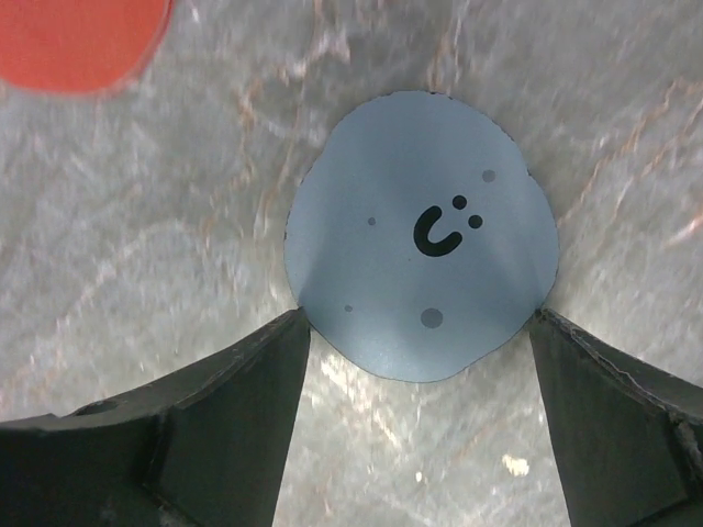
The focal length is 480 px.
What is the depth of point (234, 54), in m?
0.134
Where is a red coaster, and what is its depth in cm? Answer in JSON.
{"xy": [62, 46], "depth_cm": 13.4}
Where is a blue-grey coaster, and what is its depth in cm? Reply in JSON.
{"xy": [421, 240], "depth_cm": 14.4}
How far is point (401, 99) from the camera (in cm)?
13.5
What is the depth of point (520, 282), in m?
0.147
